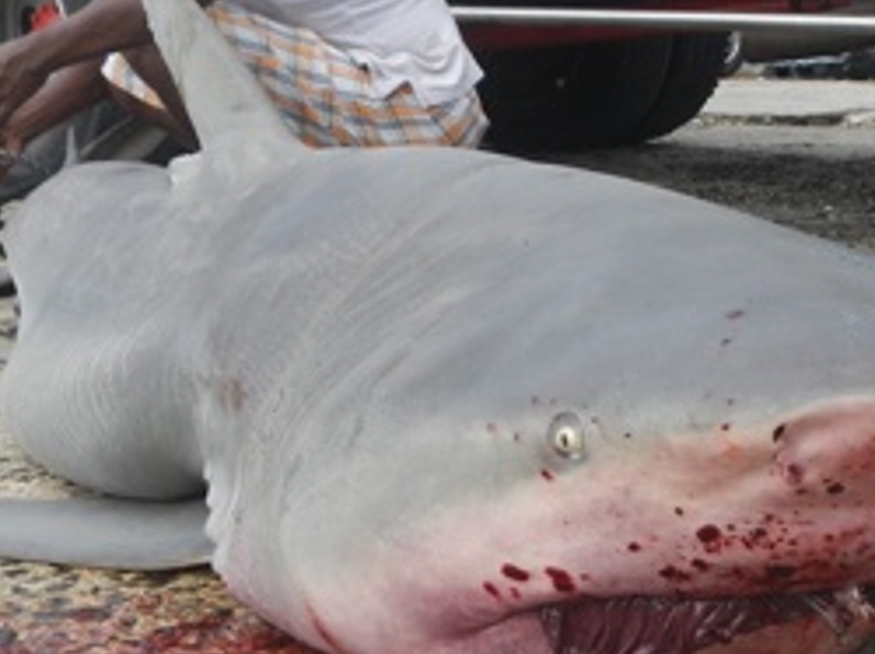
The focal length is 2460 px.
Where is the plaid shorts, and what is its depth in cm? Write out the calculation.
Position in the image: (330, 89)
Opposite edges: (110, 57), (484, 138)
Size in pixels = √((484 − 110)² + (138 − 57)²) = 383 px
Real size ≈ 52.7 cm
Depth = focal length × real size ÷ size in pixels = 2460 × 52.7 ÷ 383 = 338.5 cm
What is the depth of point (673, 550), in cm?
172.1
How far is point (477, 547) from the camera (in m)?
1.788
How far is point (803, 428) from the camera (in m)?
1.642
